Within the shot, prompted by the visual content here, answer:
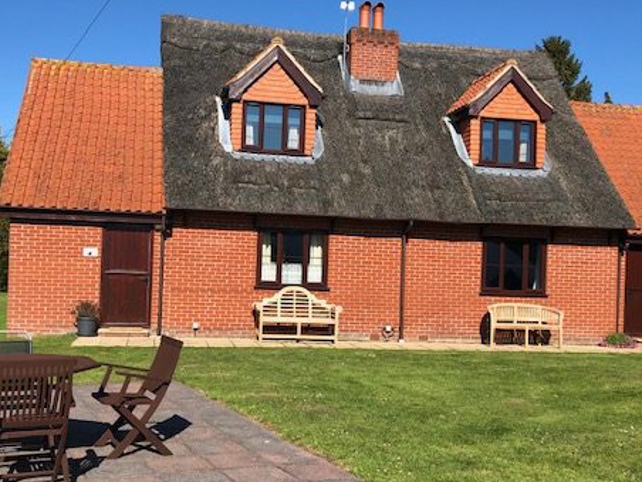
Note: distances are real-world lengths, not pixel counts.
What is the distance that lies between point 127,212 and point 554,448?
36.7 ft

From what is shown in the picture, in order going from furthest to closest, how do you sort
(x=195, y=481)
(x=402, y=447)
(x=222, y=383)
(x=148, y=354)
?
1. (x=148, y=354)
2. (x=222, y=383)
3. (x=402, y=447)
4. (x=195, y=481)

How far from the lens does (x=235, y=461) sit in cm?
639

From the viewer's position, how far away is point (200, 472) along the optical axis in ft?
19.7

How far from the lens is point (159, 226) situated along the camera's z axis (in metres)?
16.4

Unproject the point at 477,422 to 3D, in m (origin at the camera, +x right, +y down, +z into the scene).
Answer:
(1.74, 2.02, 8.32)

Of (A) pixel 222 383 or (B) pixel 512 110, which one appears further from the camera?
(B) pixel 512 110

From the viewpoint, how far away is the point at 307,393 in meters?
9.92

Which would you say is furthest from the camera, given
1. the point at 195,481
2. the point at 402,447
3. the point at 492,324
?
the point at 492,324

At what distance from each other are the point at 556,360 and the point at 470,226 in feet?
13.6

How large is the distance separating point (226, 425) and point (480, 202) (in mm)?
11513

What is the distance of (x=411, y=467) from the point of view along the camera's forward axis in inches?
245

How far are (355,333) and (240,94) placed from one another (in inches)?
245

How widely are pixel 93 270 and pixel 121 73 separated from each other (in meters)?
6.24

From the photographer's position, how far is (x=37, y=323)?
52.1 feet

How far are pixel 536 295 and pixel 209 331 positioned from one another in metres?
8.00

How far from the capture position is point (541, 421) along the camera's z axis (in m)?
8.62

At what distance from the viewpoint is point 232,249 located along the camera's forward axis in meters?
16.8

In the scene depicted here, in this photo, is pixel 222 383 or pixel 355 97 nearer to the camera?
pixel 222 383

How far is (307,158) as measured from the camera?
1789 centimetres

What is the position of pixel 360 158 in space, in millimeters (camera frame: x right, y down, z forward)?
(941, -1992, 18207)

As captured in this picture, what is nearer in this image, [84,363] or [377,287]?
[84,363]

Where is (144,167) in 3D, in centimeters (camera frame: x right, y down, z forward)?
(-410, -171, 1722)
